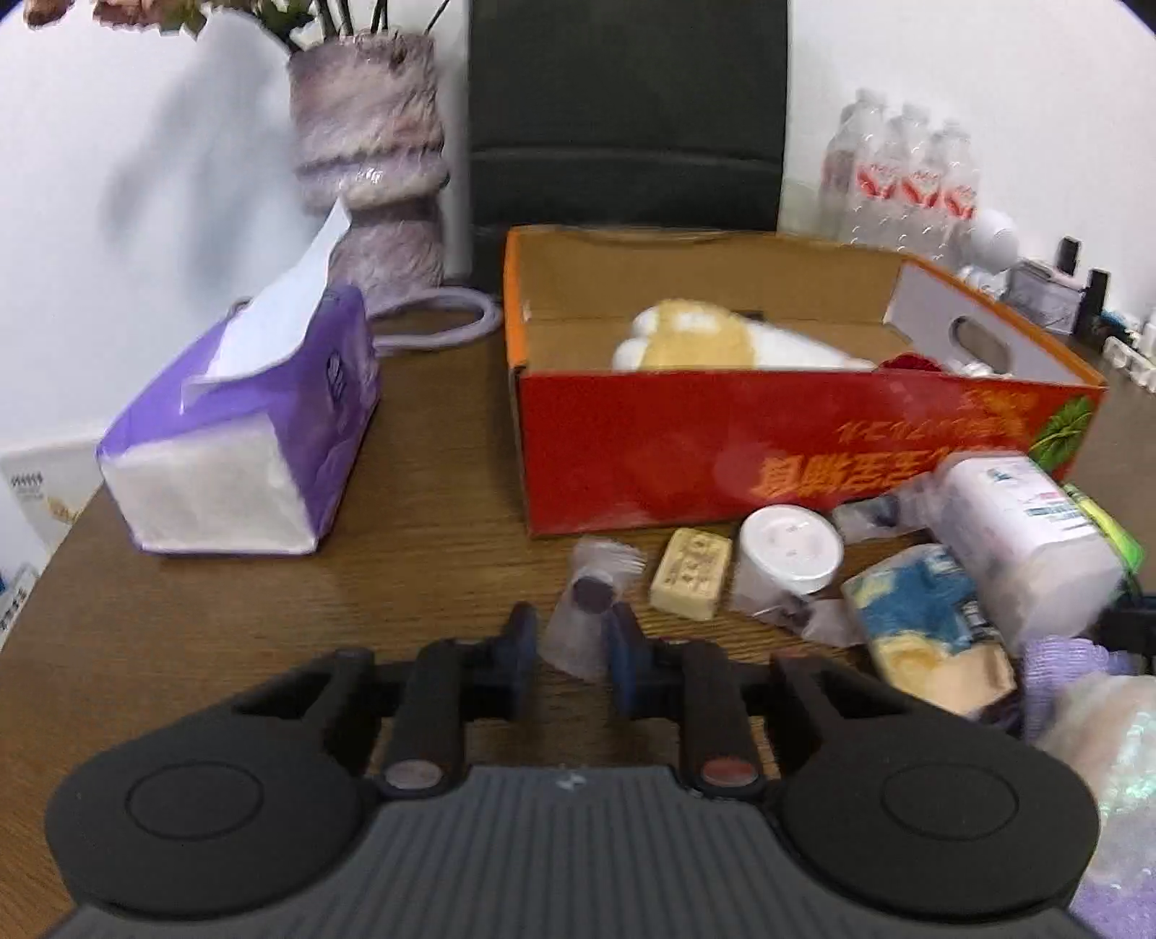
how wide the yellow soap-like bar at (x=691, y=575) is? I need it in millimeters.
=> 24 mm.
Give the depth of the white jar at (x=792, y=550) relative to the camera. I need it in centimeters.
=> 19 cm.
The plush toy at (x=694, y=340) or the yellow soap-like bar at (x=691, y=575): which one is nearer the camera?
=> The yellow soap-like bar.
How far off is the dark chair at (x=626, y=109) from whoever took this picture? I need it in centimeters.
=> 35 cm.
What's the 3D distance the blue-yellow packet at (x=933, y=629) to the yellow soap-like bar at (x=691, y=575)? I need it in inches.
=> 4 in.
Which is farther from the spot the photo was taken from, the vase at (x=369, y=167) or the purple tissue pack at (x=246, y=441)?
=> The vase.
